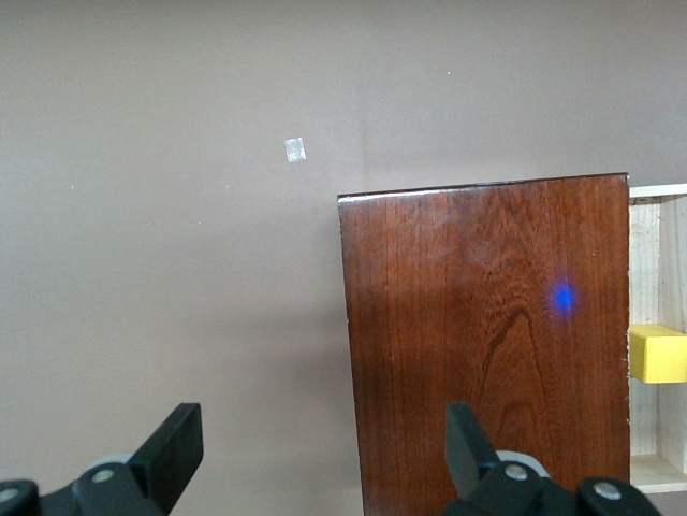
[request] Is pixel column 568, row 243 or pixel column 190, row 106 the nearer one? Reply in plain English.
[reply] Pixel column 568, row 243 is closer.
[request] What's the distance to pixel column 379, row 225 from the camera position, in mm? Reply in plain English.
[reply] 366 mm or so.
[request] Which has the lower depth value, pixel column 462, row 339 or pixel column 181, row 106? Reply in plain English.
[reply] Pixel column 462, row 339 is closer.
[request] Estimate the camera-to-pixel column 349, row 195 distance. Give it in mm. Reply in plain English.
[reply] Somewhere near 366 mm.
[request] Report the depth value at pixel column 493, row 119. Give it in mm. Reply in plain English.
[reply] It's roughly 557 mm from the lens.
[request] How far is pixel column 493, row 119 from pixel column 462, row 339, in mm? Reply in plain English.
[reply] Straight line: 330 mm.
